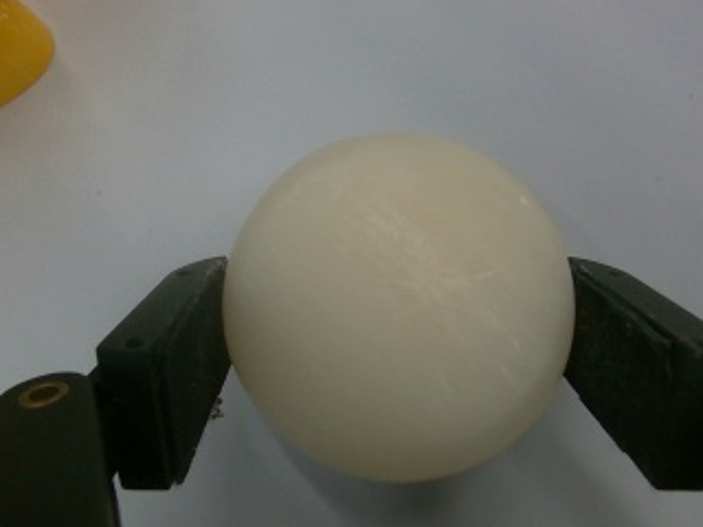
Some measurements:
* **the surface at (640, 238) distance to camera:** 0.116 m
* **the surface at (113, 409) camera distance:** 0.065 m
* **cream ball pixel:** (396, 308)
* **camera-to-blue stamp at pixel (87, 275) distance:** blue stamp not found
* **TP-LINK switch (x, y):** no TP-LINK switch in this image
